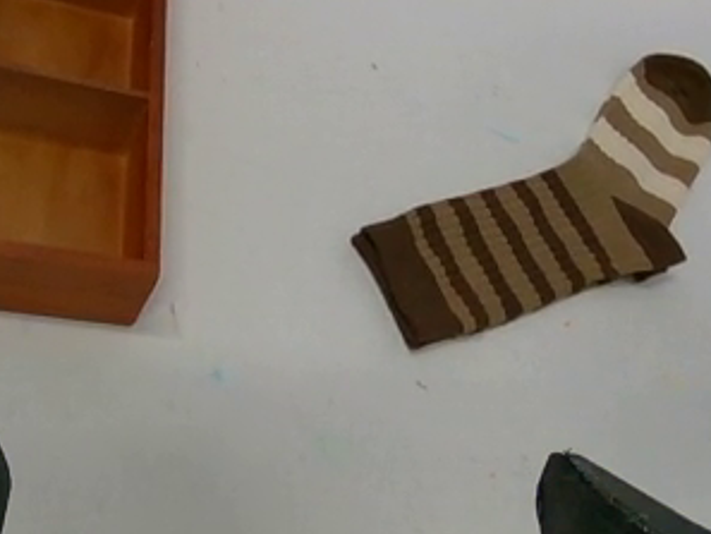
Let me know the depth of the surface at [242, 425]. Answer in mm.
408
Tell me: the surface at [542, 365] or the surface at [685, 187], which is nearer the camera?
surface at [542, 365]
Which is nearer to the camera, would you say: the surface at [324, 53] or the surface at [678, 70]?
surface at [324, 53]
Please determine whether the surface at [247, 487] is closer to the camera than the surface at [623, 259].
yes
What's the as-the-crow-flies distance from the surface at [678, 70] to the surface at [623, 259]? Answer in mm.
173
